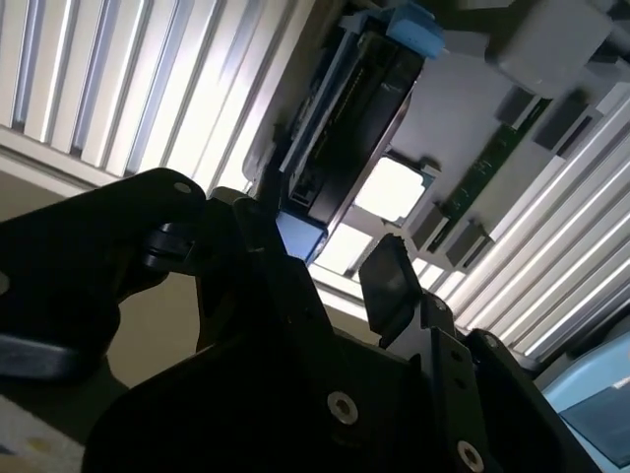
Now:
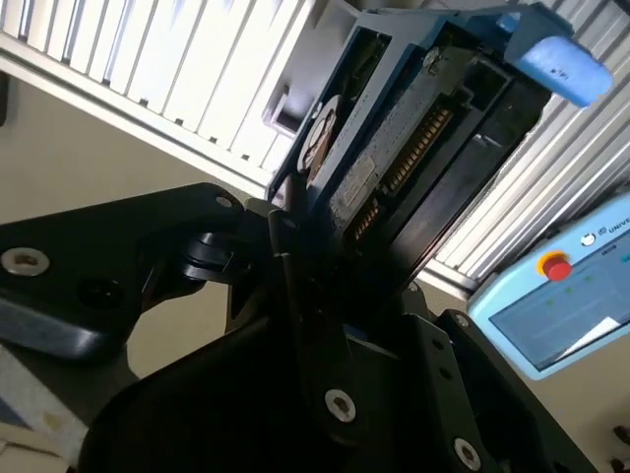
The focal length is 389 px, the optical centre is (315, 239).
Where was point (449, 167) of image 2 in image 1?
moved
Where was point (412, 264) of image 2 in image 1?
moved
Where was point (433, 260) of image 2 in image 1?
hidden
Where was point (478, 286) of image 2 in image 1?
[543, 368]
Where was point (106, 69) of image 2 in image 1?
[14, 108]
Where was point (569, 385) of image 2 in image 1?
hidden
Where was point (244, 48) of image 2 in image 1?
[213, 72]
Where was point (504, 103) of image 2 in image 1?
moved
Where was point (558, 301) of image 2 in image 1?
out of view
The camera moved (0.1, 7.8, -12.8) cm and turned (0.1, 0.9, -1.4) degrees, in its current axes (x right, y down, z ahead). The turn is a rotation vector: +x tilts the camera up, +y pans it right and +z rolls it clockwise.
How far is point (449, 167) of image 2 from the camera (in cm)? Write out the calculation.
Same point in image 1: it moved, so can't triangulate
Depth by eye ≈ 9.2 cm
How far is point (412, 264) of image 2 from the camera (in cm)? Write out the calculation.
Same point in image 1: it moved, so can't triangulate
Depth by eye ≈ 10.2 cm
